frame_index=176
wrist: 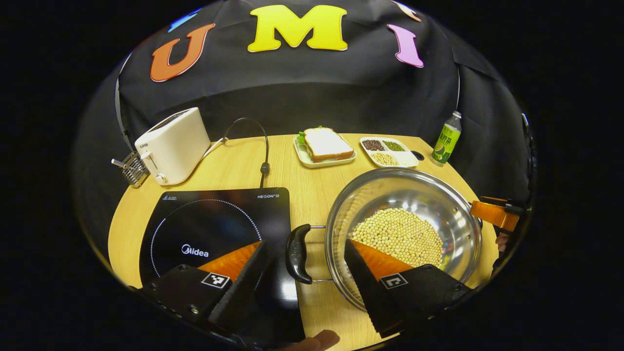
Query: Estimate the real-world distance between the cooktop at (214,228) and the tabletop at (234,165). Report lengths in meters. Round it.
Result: 0.22 m.
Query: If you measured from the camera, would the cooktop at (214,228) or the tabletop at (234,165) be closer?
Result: The cooktop.
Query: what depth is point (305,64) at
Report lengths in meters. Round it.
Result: 0.38 m.
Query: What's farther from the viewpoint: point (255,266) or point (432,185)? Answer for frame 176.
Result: Point (432,185).
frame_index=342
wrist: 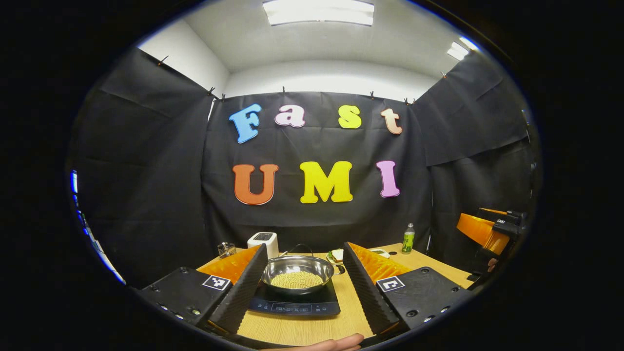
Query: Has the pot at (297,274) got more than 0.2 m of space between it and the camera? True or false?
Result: True.
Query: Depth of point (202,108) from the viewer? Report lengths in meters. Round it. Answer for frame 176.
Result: 0.41 m.
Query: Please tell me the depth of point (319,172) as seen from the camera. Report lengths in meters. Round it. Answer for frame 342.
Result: 1.01 m.
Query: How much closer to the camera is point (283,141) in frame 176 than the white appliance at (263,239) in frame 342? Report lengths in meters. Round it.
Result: 0.24 m.
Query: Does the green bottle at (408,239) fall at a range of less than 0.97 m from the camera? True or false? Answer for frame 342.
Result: True.
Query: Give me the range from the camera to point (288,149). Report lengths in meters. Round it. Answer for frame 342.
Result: 1.03 m.
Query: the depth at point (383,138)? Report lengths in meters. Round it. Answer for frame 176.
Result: 0.42 m.
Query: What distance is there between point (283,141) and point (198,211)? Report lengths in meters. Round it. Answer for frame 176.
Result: 0.34 m.
